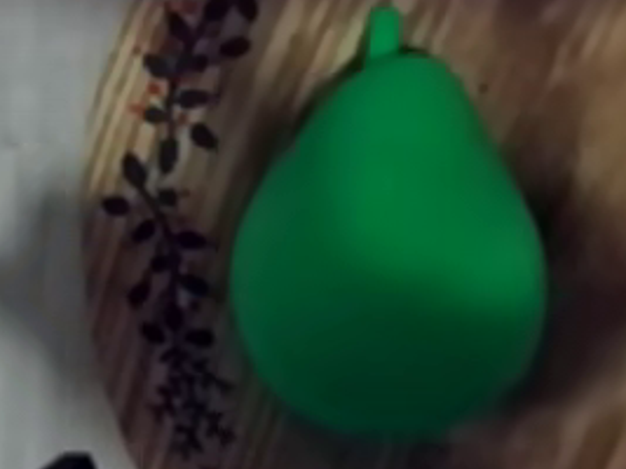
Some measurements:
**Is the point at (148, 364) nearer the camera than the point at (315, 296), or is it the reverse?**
point at (315, 296)

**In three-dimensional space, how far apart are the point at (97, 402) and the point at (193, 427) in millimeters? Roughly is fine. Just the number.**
32

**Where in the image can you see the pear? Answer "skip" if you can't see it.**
(388, 252)

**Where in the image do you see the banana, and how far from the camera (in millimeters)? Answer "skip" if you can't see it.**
skip

